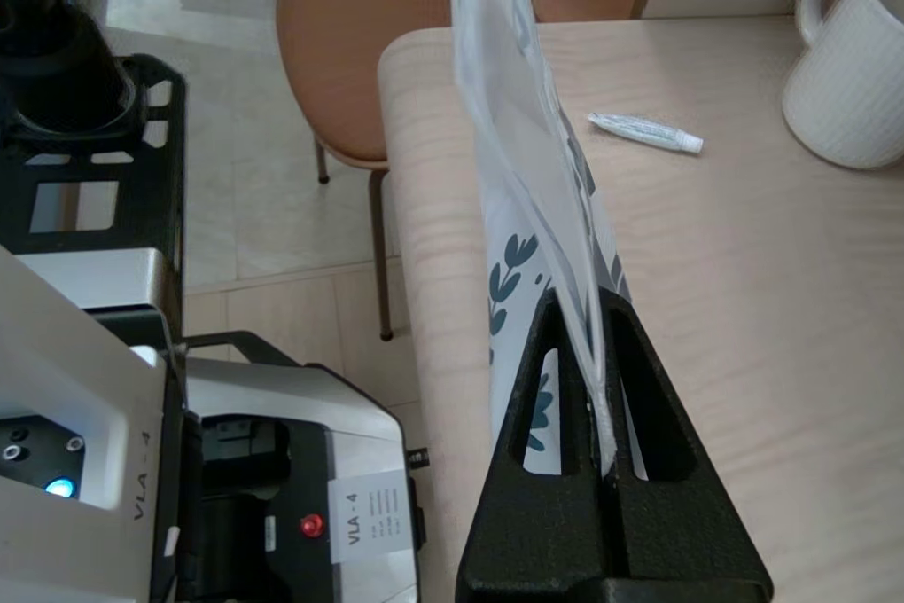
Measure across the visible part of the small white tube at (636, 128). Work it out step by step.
Physical size ≈ 7.5 cm
Endpoints: (587, 115), (701, 147)
Apparent size = √((701 - 587)² + (147 - 115)²) = 118 px
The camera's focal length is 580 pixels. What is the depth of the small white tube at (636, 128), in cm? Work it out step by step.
Depth = focal length · physical size / apparent size = 580 · 7.5 / 118 = 36.9 cm
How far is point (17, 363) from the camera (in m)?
0.284
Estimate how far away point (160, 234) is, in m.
0.475
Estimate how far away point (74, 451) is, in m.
0.407
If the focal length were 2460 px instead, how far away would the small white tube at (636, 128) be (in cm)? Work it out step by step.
Depth = focal length · physical size / apparent size = 2460 · 7.5 / 118 = 156.4 cm
